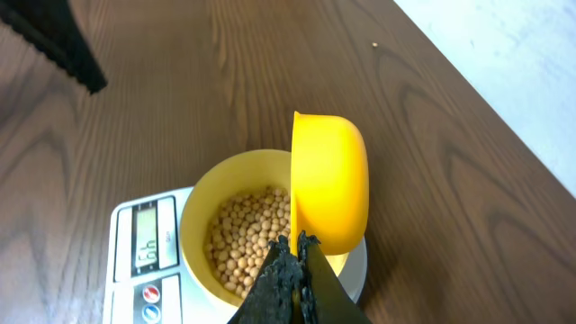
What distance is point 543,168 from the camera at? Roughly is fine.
Around 35 centimetres.
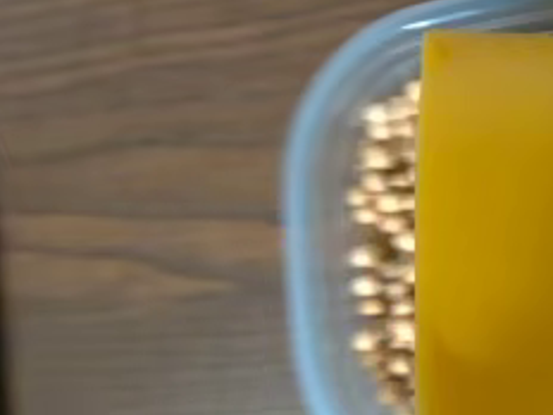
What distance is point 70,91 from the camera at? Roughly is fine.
Around 30 centimetres.
